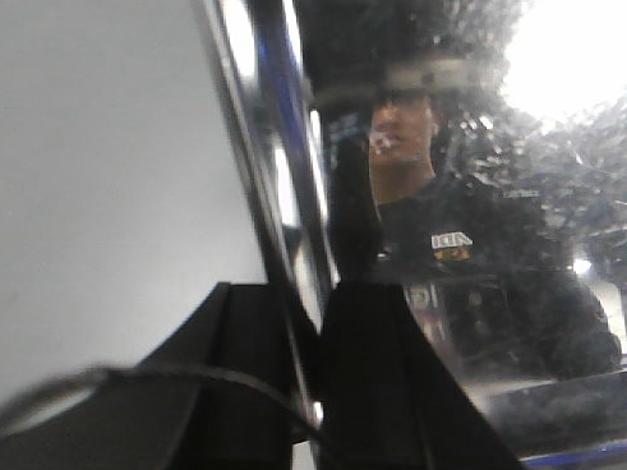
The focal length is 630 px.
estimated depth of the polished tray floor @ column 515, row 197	15 centimeters
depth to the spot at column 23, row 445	6 centimeters
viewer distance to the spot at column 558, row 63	14 centimeters
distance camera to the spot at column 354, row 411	8 centimeters
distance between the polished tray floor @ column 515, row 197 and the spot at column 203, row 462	11 centimeters
